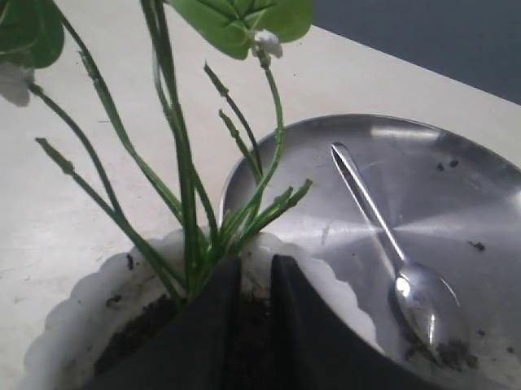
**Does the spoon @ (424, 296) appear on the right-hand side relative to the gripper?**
Yes

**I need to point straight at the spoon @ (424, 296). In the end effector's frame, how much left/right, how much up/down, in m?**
0.104 m right / 0.085 m down

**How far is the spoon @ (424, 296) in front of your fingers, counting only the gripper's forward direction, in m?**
0.108 m

